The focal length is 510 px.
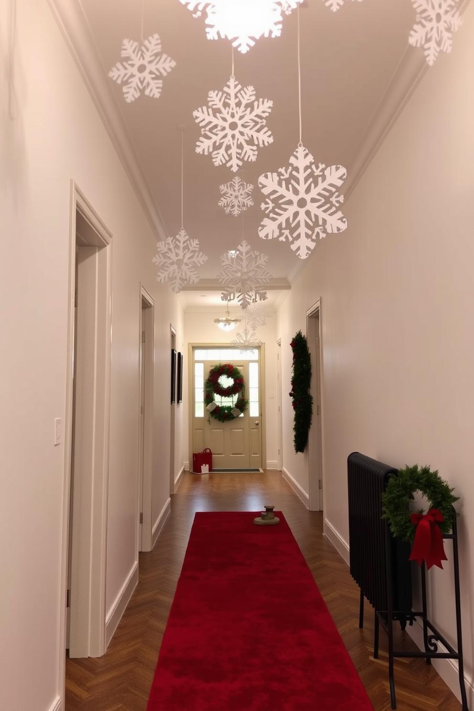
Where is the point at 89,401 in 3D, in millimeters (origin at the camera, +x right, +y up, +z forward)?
(-838, -262, 2906)

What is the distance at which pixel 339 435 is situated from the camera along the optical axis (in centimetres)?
451

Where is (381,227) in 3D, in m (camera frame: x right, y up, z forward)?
(0.95, 0.84, 3.35)

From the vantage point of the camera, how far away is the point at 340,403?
14.7 feet

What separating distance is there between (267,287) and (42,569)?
617 centimetres

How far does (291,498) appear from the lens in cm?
688

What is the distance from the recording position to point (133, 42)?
52.6 inches

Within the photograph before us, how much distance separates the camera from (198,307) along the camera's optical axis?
9.71 metres

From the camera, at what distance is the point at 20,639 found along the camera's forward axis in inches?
67.8

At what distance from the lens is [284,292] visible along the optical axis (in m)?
8.11

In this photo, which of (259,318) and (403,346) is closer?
(403,346)

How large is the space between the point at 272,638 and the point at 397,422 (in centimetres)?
144

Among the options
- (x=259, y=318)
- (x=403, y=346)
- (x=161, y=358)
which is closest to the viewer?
(x=403, y=346)

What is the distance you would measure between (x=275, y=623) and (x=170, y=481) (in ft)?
13.0

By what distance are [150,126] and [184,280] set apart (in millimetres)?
1300

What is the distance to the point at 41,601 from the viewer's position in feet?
6.28

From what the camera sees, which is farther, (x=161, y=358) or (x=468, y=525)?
(x=161, y=358)

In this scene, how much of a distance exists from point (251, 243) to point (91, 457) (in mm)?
3697

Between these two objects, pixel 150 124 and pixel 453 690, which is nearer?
pixel 453 690

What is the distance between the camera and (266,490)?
752 cm

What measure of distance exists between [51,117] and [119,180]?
141 centimetres

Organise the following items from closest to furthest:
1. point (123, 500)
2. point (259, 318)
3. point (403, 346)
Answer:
point (403, 346) → point (123, 500) → point (259, 318)

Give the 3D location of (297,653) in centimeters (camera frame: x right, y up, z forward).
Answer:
(32, -159, 273)
